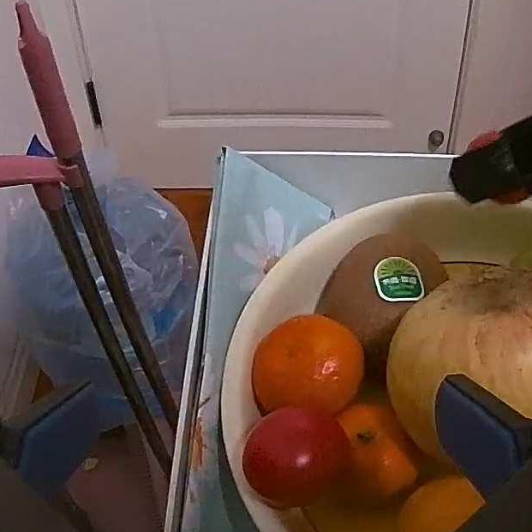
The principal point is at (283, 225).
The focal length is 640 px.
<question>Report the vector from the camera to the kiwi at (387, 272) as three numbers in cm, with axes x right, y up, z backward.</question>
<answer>(4.5, -1.2, -23.9)</answer>
